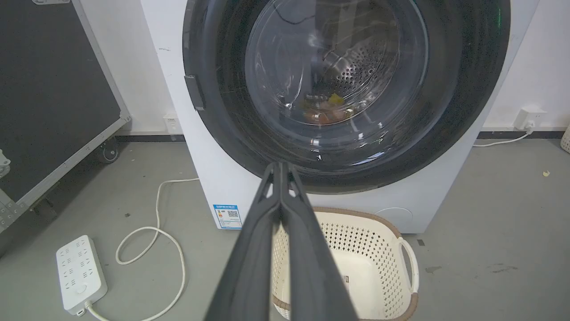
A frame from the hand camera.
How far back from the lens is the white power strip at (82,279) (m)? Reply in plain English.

From where the picture was taken, the white power strip at (82,279) is about 0.574 m away.

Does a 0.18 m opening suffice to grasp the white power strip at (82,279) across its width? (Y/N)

Y

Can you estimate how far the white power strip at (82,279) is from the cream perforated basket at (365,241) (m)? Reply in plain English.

The real-world distance between the cream perforated basket at (365,241) and the white power strip at (82,279) is approximately 0.790 m.

